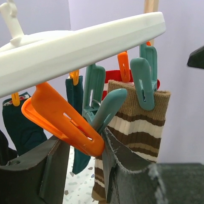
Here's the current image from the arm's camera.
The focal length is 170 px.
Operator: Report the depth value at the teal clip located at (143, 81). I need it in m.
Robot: 0.150
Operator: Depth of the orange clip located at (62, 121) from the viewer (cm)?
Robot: 9.0
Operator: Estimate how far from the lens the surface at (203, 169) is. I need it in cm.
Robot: 3.4
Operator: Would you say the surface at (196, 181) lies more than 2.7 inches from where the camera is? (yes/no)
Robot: no
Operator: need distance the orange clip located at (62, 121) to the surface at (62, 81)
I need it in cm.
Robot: 64.2
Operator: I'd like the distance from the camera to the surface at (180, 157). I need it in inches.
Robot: 23.0
